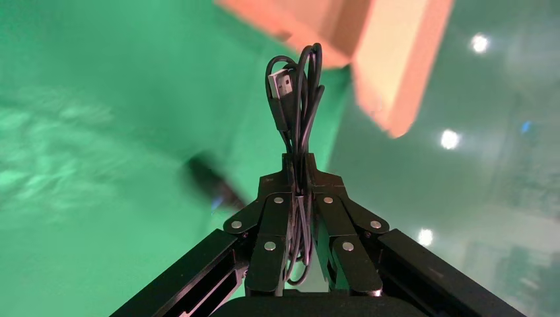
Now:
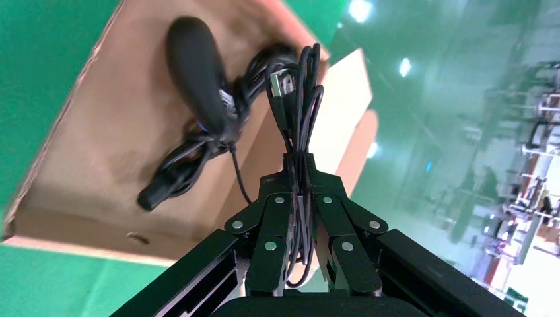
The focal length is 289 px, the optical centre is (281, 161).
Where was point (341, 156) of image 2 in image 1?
[425, 16]
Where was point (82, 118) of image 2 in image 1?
out of view
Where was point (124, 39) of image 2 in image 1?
out of view
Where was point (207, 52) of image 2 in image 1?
out of view
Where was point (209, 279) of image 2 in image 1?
on the gripper
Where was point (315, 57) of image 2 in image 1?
moved
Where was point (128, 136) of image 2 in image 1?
out of view
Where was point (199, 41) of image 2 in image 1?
out of view
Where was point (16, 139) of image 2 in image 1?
out of view
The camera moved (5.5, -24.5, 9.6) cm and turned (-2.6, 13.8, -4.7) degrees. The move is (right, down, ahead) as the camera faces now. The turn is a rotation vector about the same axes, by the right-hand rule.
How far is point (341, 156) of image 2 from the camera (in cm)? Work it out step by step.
In image 1: (425, 16)
Lens distortion: small
Without the rotation = (425, 16) rotated by (2.6, -13.8, 4.7) degrees = (359, 22)
Parallax in y = 22 − 156 = -134 px
Pixels from centre = 22 − 161 = -139 px
Depth = (focal length × move down − pixels from centre × move ahead) / parallax = (289 × (-24.5) − (-139) × 9.6) / (-134) = (-7080.5 − (-1334.4)) / (-134) = -5746.1 / (-134) = 42.9 cm
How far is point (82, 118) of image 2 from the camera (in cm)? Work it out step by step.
In image 1: out of view, so can't triangulate
Depth by eye ≈ 20.6 cm
